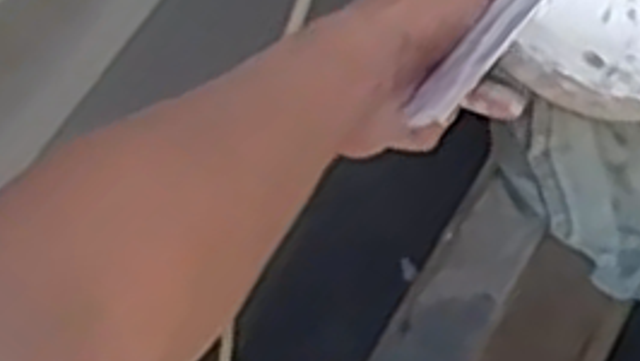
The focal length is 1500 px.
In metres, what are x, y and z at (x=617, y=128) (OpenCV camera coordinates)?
(0.155, -0.027, 0.778)

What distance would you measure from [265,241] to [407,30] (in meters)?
0.160

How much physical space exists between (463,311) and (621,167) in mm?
123

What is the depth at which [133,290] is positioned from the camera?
45.7cm

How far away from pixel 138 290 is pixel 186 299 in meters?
0.026

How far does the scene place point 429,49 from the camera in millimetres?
670

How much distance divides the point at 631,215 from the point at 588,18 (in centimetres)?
11.5

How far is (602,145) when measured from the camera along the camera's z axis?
2.524 ft

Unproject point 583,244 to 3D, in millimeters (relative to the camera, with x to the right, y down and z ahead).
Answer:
(139, 34, 791)

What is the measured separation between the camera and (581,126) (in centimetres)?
76.1

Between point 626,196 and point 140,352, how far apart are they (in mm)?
415

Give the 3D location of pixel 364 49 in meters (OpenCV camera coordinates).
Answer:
(0.019, -0.056, 0.637)

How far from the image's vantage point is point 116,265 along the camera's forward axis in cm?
45.5

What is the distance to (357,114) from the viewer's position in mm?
628

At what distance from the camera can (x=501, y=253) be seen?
0.761 metres

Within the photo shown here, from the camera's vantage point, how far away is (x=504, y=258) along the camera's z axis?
761 mm

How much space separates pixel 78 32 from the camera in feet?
5.507
